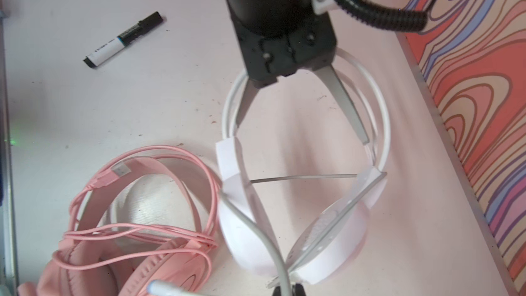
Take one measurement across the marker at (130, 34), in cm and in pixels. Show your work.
Real span ≈ 14.4 cm
Edges: (87, 64), (160, 15)
Apparent span = √((160 - 87)² + (64 - 15)²) = 88 px
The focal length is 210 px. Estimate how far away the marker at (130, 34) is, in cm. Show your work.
Distance = focal length · real span / apparent span = 210 · 14.4 / 88 = 34.4 cm
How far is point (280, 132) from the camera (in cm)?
37.3
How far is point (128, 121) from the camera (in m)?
0.346
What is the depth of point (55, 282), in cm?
20.8
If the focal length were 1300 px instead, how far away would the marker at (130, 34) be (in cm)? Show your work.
Distance = focal length · real span / apparent span = 1300 · 14.4 / 88 = 212.7 cm
